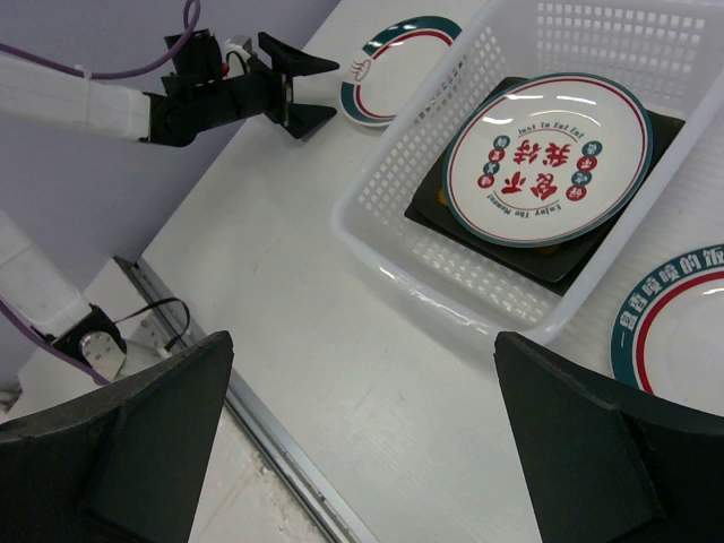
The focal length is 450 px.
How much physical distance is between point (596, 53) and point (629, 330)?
29.8 centimetres

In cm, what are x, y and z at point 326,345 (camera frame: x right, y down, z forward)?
(-4.9, 8.5, 53.1)

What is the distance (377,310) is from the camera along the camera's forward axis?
517 millimetres

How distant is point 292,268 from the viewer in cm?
60.6

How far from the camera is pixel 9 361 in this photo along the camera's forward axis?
780 millimetres

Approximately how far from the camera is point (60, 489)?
0.066 meters

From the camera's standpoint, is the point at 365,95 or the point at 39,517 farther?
the point at 365,95

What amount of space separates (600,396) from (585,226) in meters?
0.348

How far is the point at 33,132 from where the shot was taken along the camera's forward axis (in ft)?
2.134

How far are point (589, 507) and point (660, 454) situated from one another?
0.029 meters

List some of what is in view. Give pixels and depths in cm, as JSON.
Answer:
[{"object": "bin", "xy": [453, 272], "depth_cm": 48.6}, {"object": "red-patterned plate", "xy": [549, 158], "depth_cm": 44.2}]

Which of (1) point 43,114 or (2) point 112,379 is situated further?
(2) point 112,379

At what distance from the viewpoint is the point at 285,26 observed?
0.819 meters

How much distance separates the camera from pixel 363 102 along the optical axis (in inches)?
26.25

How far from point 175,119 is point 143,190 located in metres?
0.302

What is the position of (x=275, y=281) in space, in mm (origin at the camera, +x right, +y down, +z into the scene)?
(-126, 9, 612)

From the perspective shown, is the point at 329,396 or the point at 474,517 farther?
the point at 329,396

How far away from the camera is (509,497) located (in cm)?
38.2
